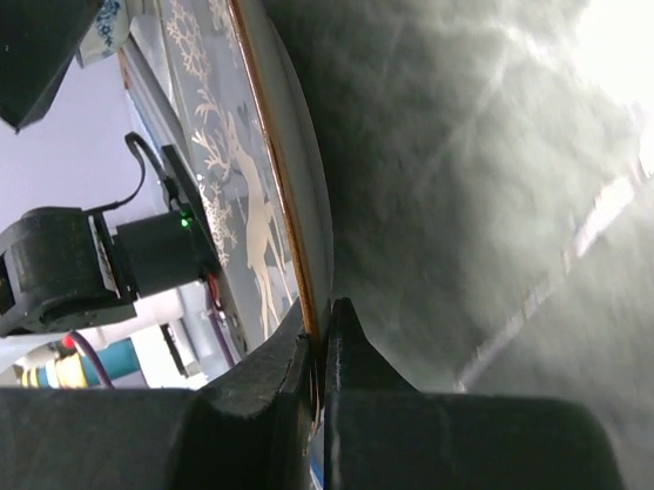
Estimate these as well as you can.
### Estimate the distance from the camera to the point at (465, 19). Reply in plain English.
The distance between the lens and the point at (465, 19) is 95mm.

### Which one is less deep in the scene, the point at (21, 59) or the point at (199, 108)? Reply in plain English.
Of the point at (21, 59) and the point at (199, 108), the one in front from the camera's view is the point at (21, 59).

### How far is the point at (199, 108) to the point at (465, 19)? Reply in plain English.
The vector from the point at (199, 108) to the point at (465, 19) has a length of 182mm.

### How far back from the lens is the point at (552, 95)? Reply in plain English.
The depth of the point at (552, 95) is 82mm.

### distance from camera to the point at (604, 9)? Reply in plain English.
The z-distance from the camera to the point at (604, 9) is 70mm.

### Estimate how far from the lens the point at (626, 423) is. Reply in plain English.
Looking through the camera, the point at (626, 423) is about 88mm away.

